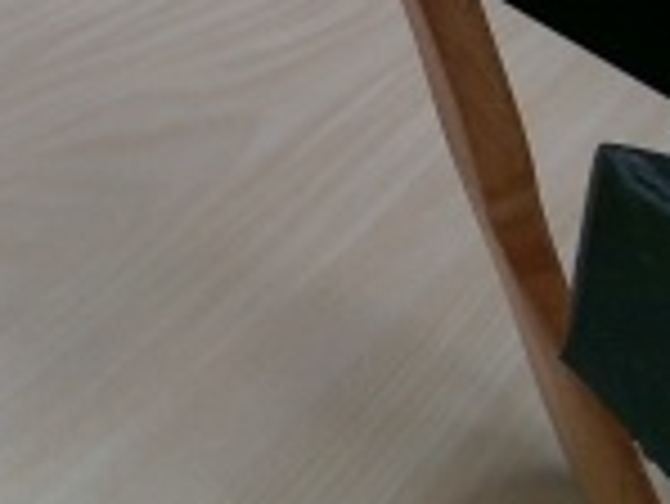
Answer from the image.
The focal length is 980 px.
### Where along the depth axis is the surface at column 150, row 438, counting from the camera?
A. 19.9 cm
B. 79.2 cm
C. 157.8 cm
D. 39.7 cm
A

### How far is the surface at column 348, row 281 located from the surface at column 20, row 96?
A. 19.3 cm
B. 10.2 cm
B

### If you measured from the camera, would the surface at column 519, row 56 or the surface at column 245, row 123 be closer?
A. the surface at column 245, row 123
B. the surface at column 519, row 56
A

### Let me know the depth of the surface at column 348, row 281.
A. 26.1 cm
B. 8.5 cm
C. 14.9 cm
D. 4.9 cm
A

